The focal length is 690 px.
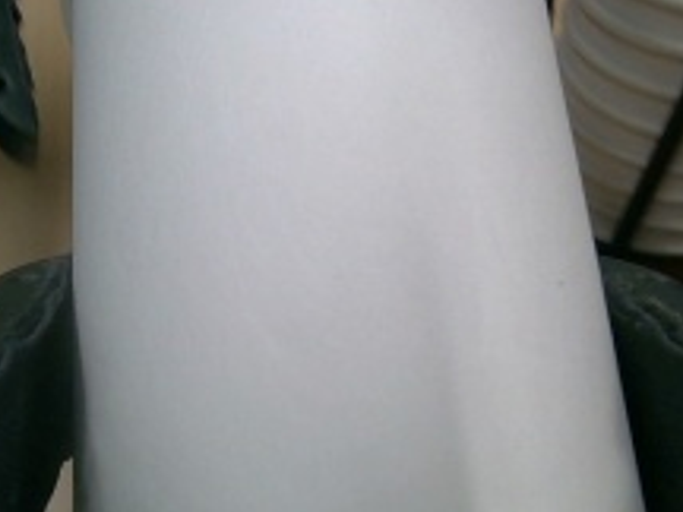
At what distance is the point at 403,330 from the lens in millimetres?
70

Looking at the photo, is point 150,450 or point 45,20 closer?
point 150,450

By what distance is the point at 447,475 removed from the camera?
0.067 metres

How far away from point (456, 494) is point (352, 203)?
3.0 centimetres

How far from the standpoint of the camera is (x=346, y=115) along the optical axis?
0.244 feet

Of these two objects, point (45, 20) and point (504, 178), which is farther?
point (45, 20)

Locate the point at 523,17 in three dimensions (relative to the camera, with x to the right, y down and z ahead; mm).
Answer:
(22, -30, 88)

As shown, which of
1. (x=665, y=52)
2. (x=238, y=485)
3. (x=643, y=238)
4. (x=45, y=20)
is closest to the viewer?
(x=238, y=485)

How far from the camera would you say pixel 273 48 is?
76 millimetres

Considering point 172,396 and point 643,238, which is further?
point 643,238

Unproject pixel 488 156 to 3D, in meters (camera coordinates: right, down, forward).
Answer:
(0.016, -0.011, 0.078)

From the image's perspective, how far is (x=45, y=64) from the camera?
383mm

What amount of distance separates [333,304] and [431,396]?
1.3 cm

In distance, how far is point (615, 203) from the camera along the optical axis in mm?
254

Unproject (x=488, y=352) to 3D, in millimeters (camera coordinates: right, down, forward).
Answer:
(15, 10, 72)

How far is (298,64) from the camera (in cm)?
7.5

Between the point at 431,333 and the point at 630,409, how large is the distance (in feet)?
0.101

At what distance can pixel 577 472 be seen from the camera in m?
0.072

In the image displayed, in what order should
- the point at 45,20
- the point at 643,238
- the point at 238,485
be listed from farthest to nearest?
the point at 45,20 > the point at 643,238 > the point at 238,485

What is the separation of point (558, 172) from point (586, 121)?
0.571 feet

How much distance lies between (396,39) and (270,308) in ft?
0.109

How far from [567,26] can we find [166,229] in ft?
0.678

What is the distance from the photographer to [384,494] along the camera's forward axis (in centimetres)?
6.6
